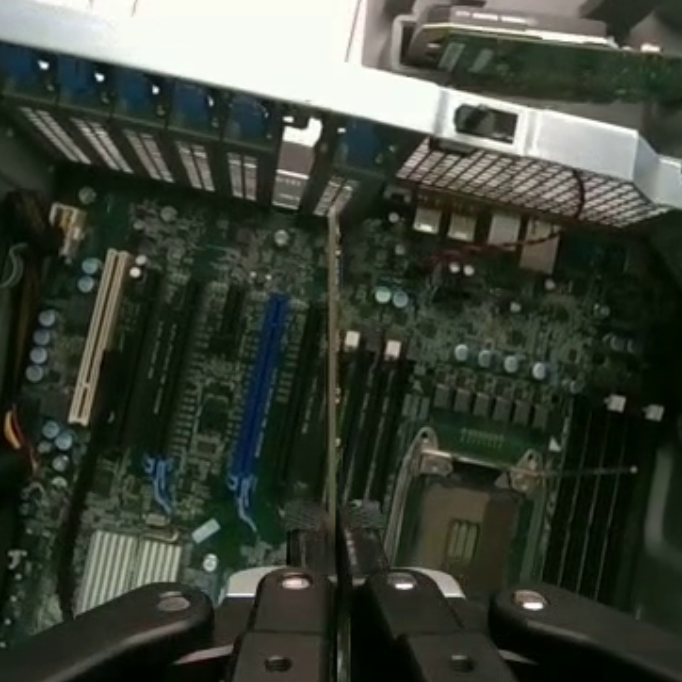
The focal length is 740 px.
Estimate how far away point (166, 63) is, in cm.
22.7
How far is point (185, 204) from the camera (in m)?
0.38
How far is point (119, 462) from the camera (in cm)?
36.5
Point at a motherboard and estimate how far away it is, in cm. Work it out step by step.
Position in the image: (487, 362)
Edges: (19, 405), (641, 451)
Apparent size = sqrt((641 - 19)^2 + (451 - 405)^2) = 624 px
True size: about 31.2 cm
Depth = focal length * true size / apparent size = 740 * 31.2 / 624 = 37.0 cm
